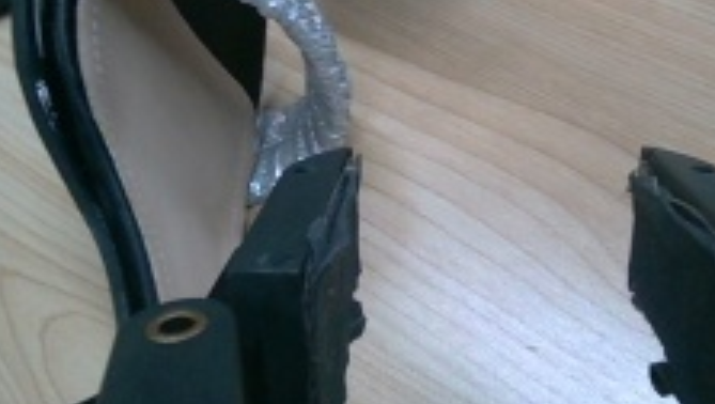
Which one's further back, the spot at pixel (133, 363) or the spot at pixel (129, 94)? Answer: Between the spot at pixel (133, 363) and the spot at pixel (129, 94), the one lying at greater depth is the spot at pixel (129, 94).
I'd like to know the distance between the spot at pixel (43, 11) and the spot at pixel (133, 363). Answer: The 3D distance between the spot at pixel (43, 11) and the spot at pixel (133, 363) comes to 0.12 m.
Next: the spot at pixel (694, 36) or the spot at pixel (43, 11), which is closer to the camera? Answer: Of the spot at pixel (43, 11) and the spot at pixel (694, 36), the one nearer the lens is the spot at pixel (43, 11).
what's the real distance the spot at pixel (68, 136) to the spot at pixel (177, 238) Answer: The 3D distance between the spot at pixel (68, 136) and the spot at pixel (177, 238) comes to 0.03 m.
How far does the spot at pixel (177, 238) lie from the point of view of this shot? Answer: Relative to the camera, the spot at pixel (177, 238) sits at a depth of 0.17 m.
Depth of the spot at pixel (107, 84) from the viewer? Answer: Measured from the camera, the spot at pixel (107, 84) is 0.16 m away.
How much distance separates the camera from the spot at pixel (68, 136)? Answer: Looking through the camera, the spot at pixel (68, 136) is about 0.16 m away.
